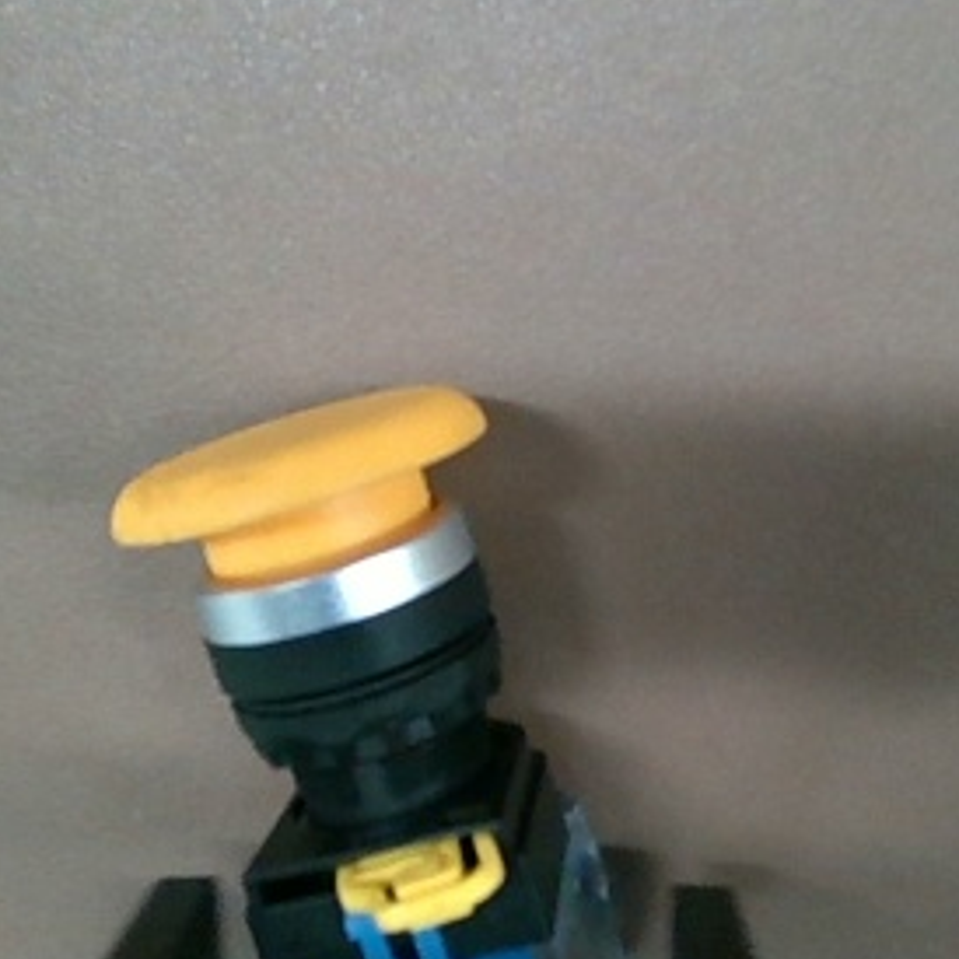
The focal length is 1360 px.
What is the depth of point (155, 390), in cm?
15.8
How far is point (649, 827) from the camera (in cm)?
16.2
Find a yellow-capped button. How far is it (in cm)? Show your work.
Position in the image: (288, 498)
Edge pixels: (150, 545), (476, 437)
Size in the image = √((476 - 150)² + (545 - 437)²) = 343 px
Physical size ≈ 3.2 cm
Distance = focal length × physical size / size in the image = 1360 × 3.2 / 343 = 12.7 cm
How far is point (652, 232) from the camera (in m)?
0.148
